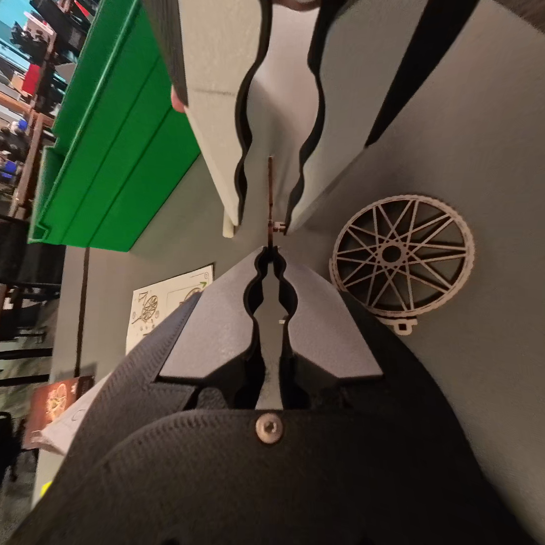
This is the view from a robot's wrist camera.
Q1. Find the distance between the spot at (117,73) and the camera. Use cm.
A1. roughly 18.4 centimetres

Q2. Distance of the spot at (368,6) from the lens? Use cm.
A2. roughly 6.4 centimetres

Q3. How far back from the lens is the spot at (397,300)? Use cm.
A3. roughly 12.0 centimetres

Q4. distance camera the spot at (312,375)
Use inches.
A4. roughly 2.7 inches

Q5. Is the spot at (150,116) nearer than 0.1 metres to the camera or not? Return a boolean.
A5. false

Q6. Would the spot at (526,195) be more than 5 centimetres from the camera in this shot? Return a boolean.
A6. true

